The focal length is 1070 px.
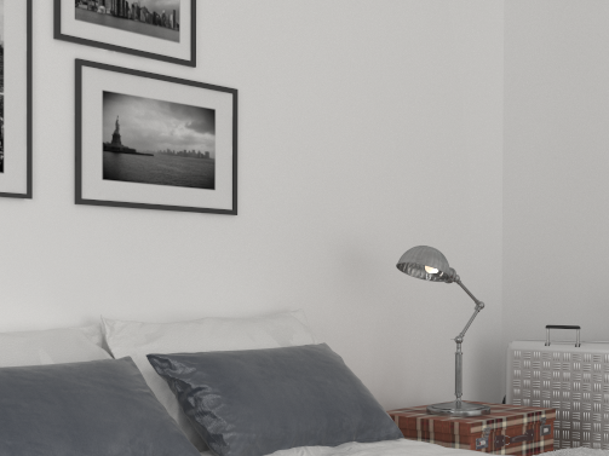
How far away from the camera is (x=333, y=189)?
4632 mm

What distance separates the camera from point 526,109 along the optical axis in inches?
216

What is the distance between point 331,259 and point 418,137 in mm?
841

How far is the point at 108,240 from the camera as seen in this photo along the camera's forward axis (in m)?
3.79

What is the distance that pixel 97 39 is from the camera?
12.4ft

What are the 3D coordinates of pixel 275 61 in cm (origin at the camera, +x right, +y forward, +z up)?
(-11, 441, 67)

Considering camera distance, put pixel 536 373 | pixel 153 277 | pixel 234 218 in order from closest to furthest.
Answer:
pixel 153 277 → pixel 234 218 → pixel 536 373

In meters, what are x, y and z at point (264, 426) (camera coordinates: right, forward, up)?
(-0.12, 3.34, -0.62)

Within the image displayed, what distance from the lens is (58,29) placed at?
367cm

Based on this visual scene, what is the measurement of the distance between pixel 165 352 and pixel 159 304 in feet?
1.23

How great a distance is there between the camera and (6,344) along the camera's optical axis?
320cm

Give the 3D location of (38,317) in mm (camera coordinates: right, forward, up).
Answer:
(-863, 3585, -295)

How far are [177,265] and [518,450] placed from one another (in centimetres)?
160

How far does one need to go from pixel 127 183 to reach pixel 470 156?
6.92 ft

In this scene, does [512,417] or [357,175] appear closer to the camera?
[512,417]

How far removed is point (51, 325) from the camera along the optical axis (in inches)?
142

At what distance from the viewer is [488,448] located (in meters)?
4.20

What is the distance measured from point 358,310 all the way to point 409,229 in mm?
516

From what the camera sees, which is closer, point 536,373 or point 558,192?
point 536,373

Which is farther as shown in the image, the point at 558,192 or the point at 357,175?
the point at 558,192

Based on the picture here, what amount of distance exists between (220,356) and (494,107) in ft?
8.50

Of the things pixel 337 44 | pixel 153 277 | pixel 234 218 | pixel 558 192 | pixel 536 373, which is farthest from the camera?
pixel 558 192

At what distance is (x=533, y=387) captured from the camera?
5.03m
